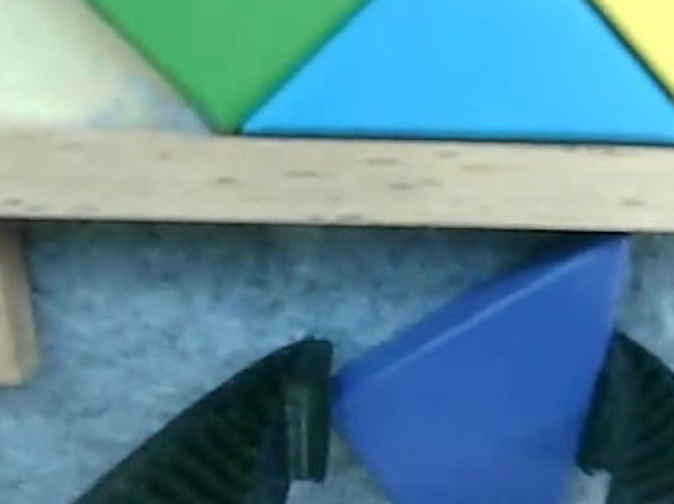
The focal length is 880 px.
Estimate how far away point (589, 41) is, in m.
0.085
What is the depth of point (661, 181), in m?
0.091
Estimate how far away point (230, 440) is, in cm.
9.9
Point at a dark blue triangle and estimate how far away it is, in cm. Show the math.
Position in the image: (460, 413)
Endpoints: (339, 376), (577, 443)
Size in pixels = √((577 - 339)² + (443 - 376)²) = 247 px
Actual size ≈ 3.0 cm
Distance from the camera = focal length · actual size / size in pixels = 880 · 3.0 / 247 = 10.7 cm
